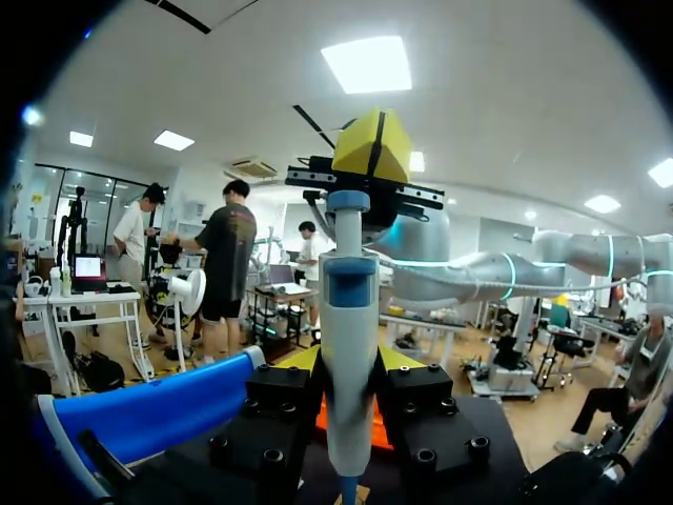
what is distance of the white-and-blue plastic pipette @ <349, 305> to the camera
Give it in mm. 87 mm.
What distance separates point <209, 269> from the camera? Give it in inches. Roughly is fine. 56 in.
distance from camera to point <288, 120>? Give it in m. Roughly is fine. 2.13 m.
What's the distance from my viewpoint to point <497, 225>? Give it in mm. 4371 mm.
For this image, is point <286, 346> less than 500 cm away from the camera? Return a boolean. True
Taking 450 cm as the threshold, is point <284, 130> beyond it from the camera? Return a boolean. False
